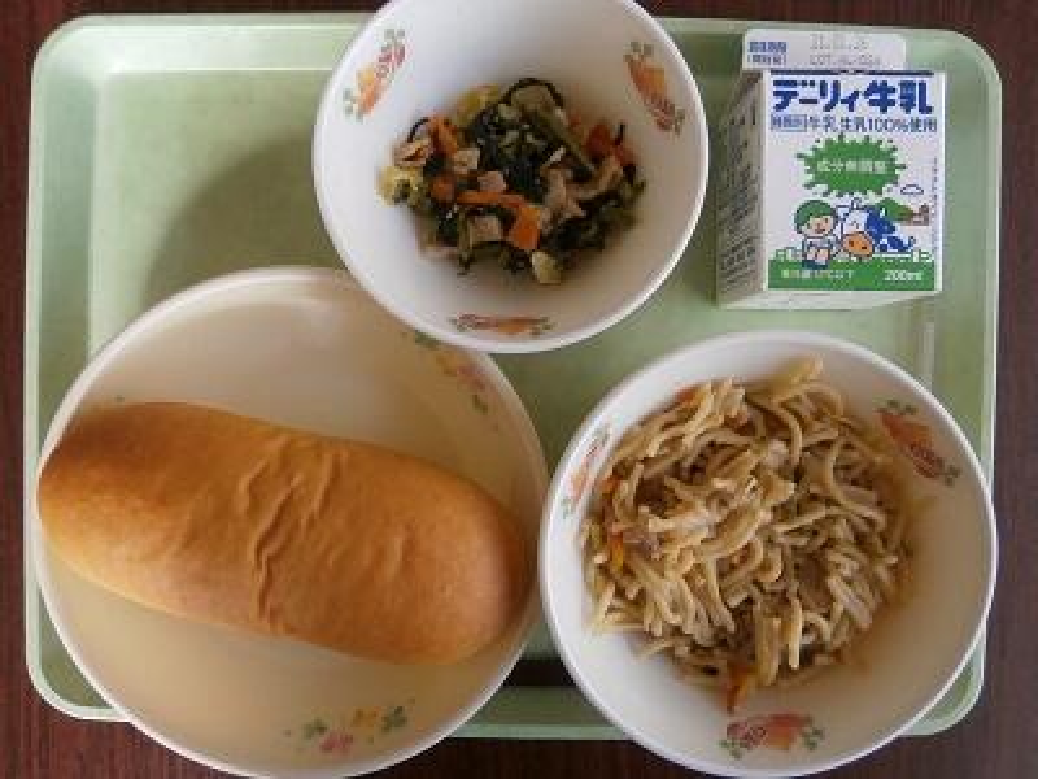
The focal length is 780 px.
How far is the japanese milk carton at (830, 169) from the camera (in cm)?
27.4
